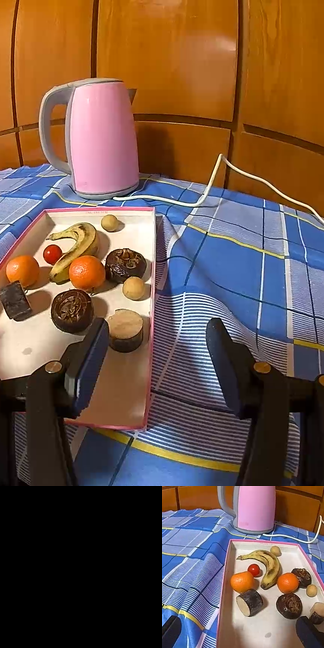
The distance from the camera to the pink-rimmed white box at column 257, row 643 is 171 mm.
Relative to the camera, the spot at pixel column 206, row 531 sits at a depth of 456 mm.
The range from the camera to the banana at column 268, row 565 is 277 mm.
